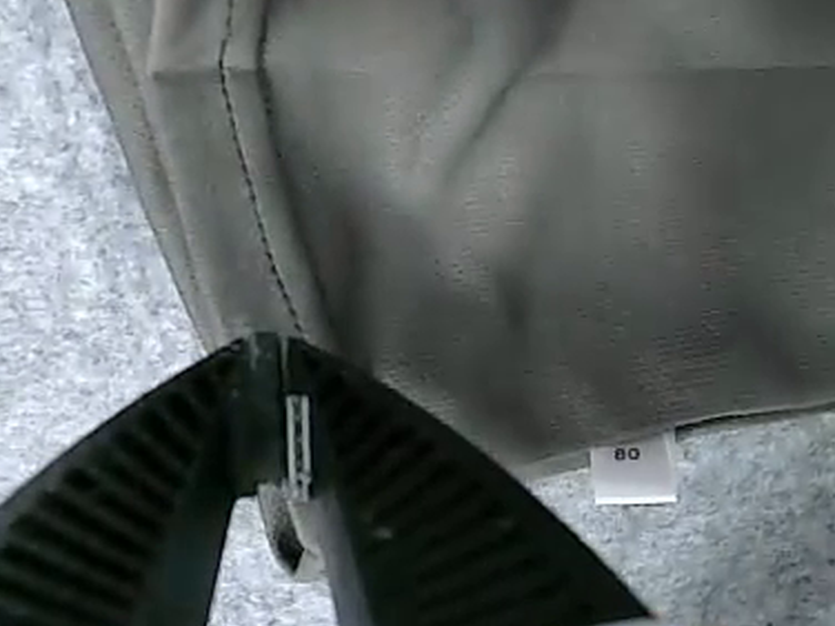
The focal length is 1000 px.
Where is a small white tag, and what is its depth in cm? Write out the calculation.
Position in the image: (634, 467)
Edge pixels: (589, 468), (673, 468)
Size in the image = 673 - 589 = 84 px
Real size: about 1.6 cm
Depth = focal length * real size / size in the image = 1000 * 1.6 / 84 = 19.0 cm
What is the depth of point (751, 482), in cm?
22.3
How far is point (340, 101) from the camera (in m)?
0.162
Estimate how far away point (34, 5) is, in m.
0.160
